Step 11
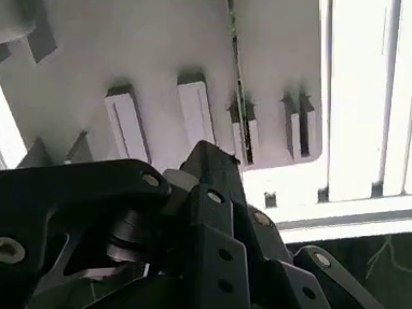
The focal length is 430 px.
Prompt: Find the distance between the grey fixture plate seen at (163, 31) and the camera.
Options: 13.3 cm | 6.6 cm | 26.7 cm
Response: 26.7 cm

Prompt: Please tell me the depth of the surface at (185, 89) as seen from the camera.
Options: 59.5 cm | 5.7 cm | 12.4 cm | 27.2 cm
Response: 27.2 cm

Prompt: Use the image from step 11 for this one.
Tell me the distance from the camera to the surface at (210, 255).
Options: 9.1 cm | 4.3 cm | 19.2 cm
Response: 9.1 cm

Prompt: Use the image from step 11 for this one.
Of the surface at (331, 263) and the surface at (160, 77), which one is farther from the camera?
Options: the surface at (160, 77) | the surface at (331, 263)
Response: the surface at (160, 77)

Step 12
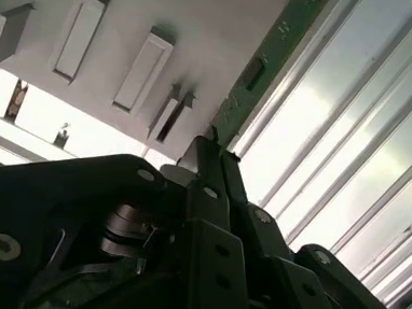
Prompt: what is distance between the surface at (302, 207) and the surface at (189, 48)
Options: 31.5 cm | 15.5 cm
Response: 15.5 cm

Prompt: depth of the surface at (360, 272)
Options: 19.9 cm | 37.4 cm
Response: 37.4 cm

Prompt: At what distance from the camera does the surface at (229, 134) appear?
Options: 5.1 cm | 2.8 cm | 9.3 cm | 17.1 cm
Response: 17.1 cm

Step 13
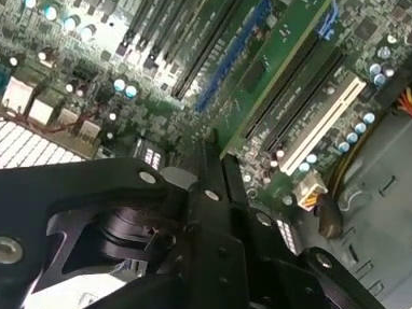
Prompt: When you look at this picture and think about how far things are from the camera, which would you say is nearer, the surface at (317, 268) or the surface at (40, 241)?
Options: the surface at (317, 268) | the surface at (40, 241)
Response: the surface at (40, 241)

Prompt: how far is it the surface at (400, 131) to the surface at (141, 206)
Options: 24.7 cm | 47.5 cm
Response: 24.7 cm

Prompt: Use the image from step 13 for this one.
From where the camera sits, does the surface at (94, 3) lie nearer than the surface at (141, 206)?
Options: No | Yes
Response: No

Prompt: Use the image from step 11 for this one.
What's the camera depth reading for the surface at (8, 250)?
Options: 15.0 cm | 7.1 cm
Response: 7.1 cm

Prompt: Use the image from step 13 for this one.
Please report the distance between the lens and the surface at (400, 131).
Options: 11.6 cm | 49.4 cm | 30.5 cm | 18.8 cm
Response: 30.5 cm

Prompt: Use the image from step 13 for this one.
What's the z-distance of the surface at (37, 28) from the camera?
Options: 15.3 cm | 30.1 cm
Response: 30.1 cm

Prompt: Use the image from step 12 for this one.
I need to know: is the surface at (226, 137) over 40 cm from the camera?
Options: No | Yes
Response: No

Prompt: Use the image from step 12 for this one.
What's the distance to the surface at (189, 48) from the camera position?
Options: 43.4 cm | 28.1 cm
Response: 28.1 cm

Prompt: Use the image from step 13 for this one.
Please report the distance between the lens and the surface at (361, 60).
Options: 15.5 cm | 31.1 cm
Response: 31.1 cm

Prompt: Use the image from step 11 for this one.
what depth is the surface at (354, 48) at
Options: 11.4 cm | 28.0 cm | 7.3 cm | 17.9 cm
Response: 28.0 cm

